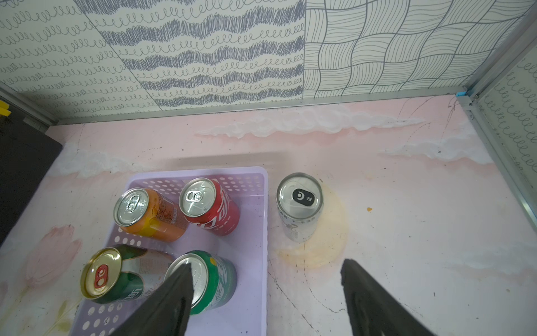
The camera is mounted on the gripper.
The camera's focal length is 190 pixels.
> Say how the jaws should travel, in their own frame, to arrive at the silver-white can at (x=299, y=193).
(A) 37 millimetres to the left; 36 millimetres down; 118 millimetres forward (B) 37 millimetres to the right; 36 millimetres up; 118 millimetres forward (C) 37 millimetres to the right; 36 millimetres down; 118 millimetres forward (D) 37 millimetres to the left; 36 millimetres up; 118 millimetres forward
(C)
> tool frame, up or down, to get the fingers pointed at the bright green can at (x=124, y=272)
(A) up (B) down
(B)
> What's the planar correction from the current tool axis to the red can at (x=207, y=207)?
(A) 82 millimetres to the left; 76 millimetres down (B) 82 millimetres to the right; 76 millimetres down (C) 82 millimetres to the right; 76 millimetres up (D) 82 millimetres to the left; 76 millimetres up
(A)
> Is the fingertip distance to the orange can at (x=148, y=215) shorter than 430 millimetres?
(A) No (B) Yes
(B)
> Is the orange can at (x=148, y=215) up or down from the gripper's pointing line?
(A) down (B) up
(A)
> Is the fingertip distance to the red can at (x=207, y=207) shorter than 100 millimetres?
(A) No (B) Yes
(A)
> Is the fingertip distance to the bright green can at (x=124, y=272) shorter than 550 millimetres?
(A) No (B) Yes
(B)
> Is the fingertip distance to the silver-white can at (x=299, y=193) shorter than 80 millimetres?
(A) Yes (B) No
(B)
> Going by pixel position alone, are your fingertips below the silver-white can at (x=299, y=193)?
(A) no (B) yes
(B)
